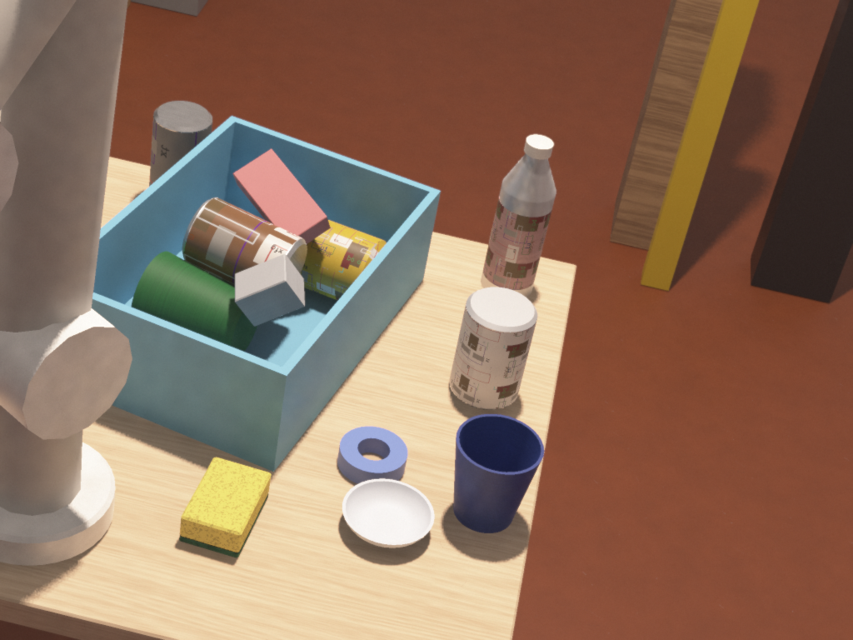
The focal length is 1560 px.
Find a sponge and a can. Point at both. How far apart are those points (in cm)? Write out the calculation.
Sponge: at (225, 507), depth ≈ 140.1 cm
Can: at (236, 241), depth ≈ 157.2 cm
Difference in the image plane ≈ 24.8 cm
Depth difference = 157.2 - 140.1 = 17.1 cm
Distance = √(difference in the image plane² + depth difference²) = √(24.8² + 17.1²) = 30.1 cm
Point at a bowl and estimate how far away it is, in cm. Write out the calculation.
Pixel: (387, 512)
Opposite edges: (343, 513), (433, 513)
Apparent span = 433 - 343 = 90 px
Actual span ≈ 8.4 cm
Distance from the camera = focal length · actual span / apparent span = 1560 · 8.4 / 90 = 145.6 cm
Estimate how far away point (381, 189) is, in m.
1.735
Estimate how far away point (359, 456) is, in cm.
150.2
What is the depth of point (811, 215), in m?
3.180
